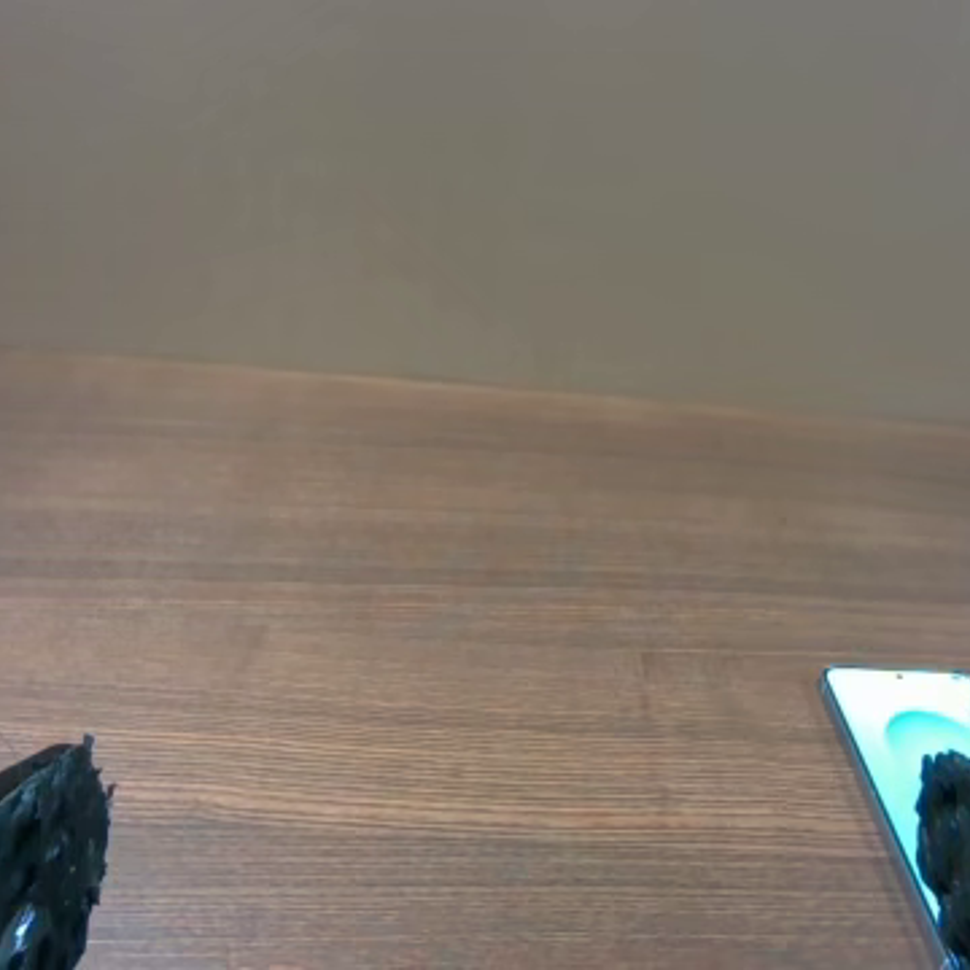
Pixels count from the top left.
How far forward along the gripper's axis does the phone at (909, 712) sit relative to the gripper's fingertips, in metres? 0.213 m
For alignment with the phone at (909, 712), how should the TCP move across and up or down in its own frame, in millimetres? right by 158 mm, then down by 171 mm
